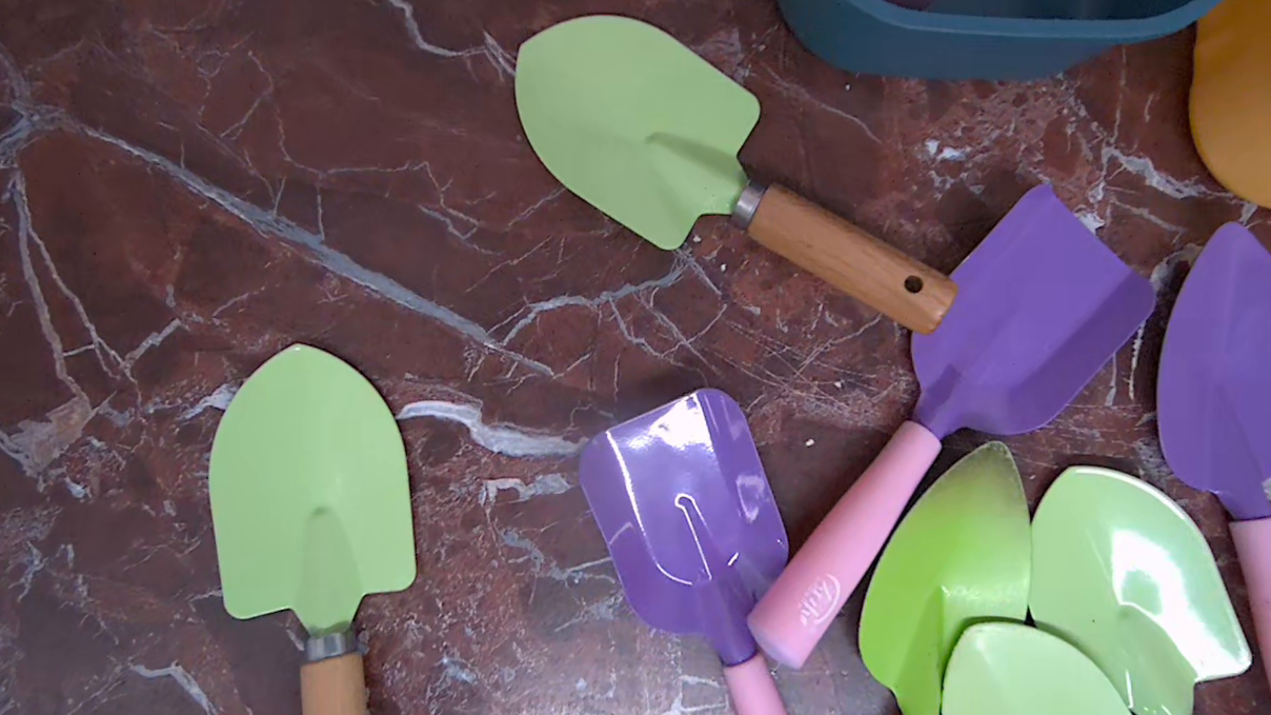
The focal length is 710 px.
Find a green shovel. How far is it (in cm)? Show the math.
Pixel: (311, 512)
Endpoints: (219, 563), (412, 539)
Span in pixels = √((412 − 219)² + (563 − 539)²) = 194 px
Real span ≈ 7.2 cm
Depth = focal length × real span / span in pixels = 710 × 7.2 / 194 = 26.4 cm
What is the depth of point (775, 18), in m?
0.298
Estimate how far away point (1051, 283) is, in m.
0.287
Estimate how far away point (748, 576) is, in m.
0.279
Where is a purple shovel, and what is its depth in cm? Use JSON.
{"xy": [677, 490], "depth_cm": 27.2}
